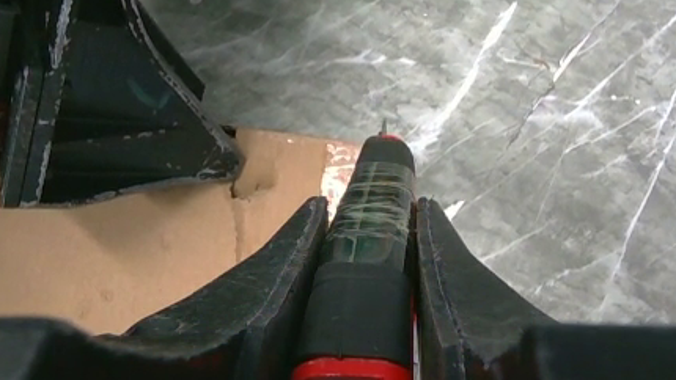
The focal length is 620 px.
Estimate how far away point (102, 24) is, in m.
0.19
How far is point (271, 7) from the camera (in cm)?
33.6
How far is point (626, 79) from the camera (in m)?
0.33
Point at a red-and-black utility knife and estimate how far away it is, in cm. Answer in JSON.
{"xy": [352, 377], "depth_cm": 9.2}
